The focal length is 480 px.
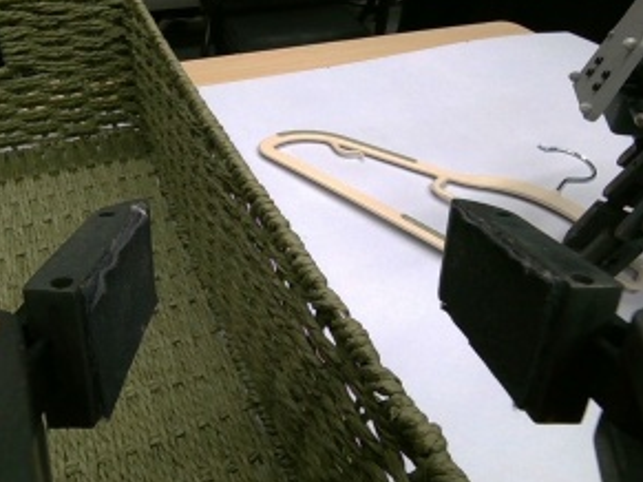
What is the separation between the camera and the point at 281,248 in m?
0.165

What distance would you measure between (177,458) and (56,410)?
0.519ft

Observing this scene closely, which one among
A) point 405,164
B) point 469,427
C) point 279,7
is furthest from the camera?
point 279,7

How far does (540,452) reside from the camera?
250 mm

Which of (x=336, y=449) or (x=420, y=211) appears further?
(x=420, y=211)

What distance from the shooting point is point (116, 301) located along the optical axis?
81mm

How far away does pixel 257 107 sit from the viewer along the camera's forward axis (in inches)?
17.64

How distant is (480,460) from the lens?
241 millimetres

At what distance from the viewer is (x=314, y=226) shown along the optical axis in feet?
1.122

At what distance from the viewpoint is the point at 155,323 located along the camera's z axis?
260mm

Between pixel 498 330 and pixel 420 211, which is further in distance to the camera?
pixel 420 211

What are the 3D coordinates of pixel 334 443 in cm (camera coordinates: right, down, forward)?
(0.4, 6.6, 16.0)

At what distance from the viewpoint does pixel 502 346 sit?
3.56 inches

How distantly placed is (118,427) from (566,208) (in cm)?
35.3

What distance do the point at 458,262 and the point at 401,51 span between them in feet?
1.912

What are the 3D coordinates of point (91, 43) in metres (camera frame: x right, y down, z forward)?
(-0.164, -0.141, 0.323)

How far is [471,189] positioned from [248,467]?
28.3 cm

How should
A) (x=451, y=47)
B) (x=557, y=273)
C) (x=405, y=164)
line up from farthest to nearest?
(x=451, y=47) → (x=405, y=164) → (x=557, y=273)

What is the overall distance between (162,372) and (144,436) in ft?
0.110

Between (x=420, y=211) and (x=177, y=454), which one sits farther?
(x=420, y=211)

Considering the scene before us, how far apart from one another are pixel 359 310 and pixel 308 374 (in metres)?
0.129

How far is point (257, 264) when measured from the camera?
0.622 ft

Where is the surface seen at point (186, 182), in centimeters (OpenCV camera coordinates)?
(-7.7, -3.3, 26.5)
